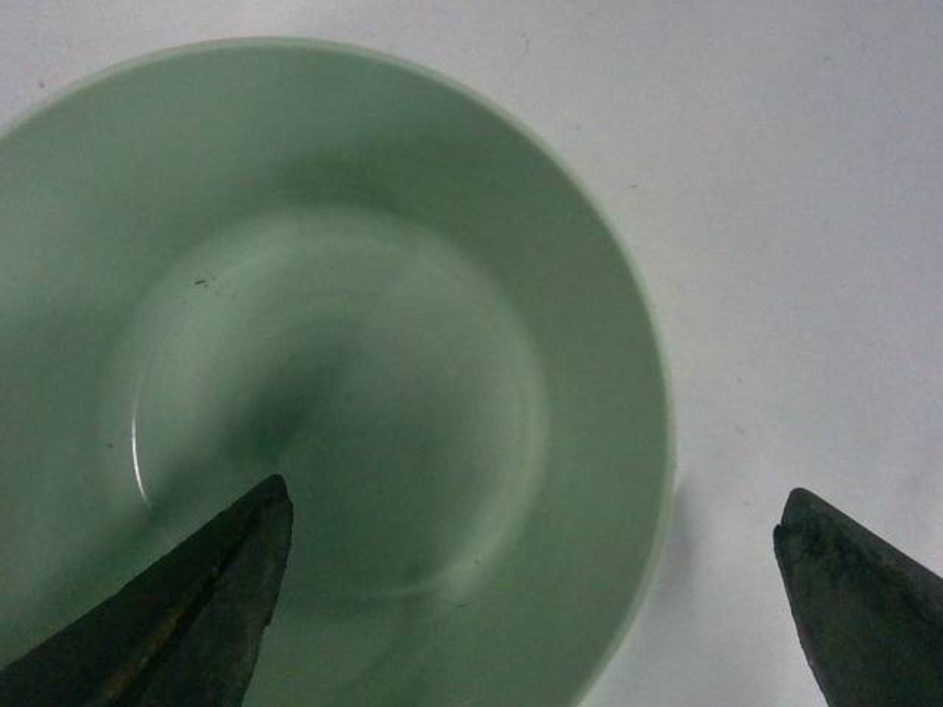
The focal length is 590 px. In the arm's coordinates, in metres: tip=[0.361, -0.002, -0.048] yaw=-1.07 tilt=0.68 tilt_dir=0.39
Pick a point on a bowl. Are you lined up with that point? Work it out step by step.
Bowl: pixel (326, 355)
Spot straight below the gripper: (514, 488)
Gap right in the picture: about -0.042 m
Gap up in the picture: about 0.028 m
Picture right, in the arm's axes = (cos(yaw), sin(yaw)) = (cos(-1.07), sin(-1.07)) = (0.480, -0.877)
Picture up, in the arm's axes = (-sin(yaw), cos(yaw)) = (0.877, 0.480)
Move = gap right * picture right + gap up * picture up = -0.042 * (0.480, -0.877) + 0.028 * (0.877, 0.480) = (0.004, 0.050) m
Goal = tip + move = (0.361, -0.002) + (0.004, 0.050) = (0.365, 0.048) m
Length of the move = sqrt(0.004^2 + 0.050^2) = 0.050 m
Lined up (within 0.02 m)? 0.050 >= 0.02, so no
